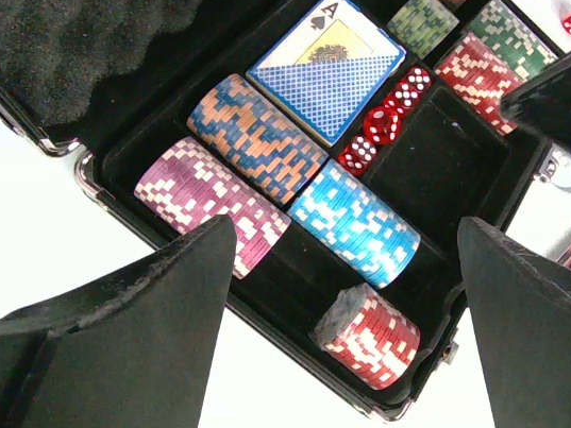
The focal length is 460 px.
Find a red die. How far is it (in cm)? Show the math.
Pixel: (382, 125)
Edges: (364, 125), (401, 125)
Apparent size = 401 - 364 = 37 px
True size: about 2.4 cm
Depth = focal length * true size / apparent size = 460 * 2.4 / 37 = 29.8 cm
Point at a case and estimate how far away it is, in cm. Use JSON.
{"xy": [470, 181], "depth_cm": 32.3}
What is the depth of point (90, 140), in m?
0.21
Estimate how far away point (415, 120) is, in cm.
31.8
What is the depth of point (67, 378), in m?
0.06
